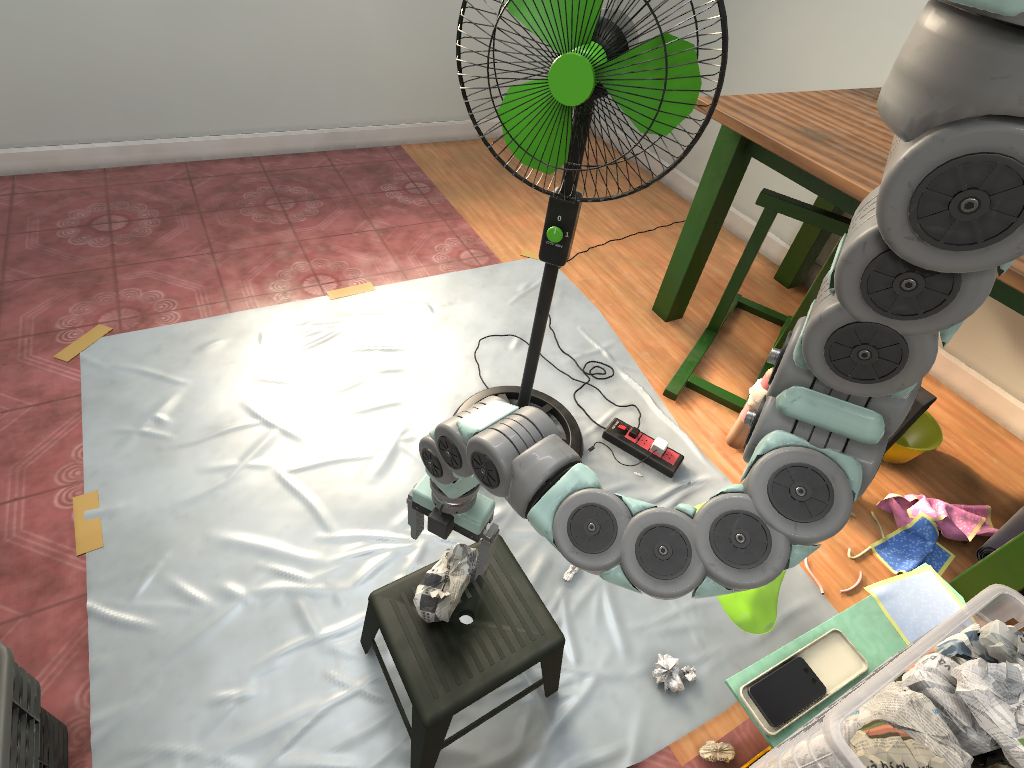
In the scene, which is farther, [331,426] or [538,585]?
[331,426]

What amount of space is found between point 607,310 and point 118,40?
2.088 meters

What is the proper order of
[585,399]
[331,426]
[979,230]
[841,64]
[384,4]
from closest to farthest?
1. [979,230]
2. [331,426]
3. [585,399]
4. [841,64]
5. [384,4]

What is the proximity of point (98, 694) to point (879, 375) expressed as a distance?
51.68 inches

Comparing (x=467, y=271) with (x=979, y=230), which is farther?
(x=467, y=271)

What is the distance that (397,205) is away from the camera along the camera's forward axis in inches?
94.87

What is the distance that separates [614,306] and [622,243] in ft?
1.583

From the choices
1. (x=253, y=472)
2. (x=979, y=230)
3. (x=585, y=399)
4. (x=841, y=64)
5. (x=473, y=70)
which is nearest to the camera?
(x=979, y=230)

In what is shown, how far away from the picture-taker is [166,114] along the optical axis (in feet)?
7.569

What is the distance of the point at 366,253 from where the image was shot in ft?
6.954

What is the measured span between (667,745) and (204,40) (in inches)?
109.99

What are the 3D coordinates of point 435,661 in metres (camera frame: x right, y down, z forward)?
(-0.123, 0.445, 0.894)

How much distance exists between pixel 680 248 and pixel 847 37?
3.331ft

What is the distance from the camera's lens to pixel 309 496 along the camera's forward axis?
1346 mm

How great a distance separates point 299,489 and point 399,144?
2107 millimetres

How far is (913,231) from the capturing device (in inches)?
14.39

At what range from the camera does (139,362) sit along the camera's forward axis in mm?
1581

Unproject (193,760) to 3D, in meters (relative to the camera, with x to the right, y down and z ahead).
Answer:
(-0.547, 0.647, 0.956)

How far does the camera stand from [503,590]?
99.2 centimetres

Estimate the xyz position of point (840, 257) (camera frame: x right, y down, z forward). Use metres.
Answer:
(0.246, -0.095, 0.416)

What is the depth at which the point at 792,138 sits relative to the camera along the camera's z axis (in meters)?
1.408

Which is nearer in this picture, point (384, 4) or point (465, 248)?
point (465, 248)

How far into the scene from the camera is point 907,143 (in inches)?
14.22
